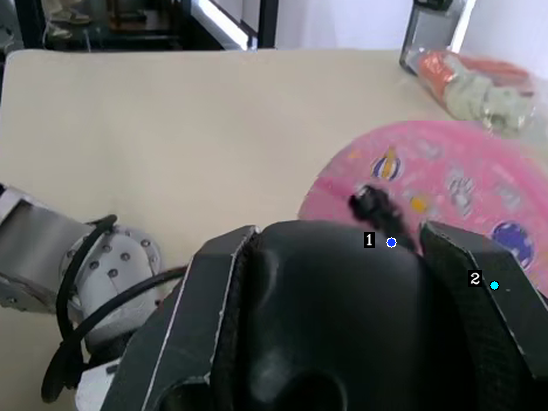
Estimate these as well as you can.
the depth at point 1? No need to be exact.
9 centimetres
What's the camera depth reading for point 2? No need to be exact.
7 centimetres
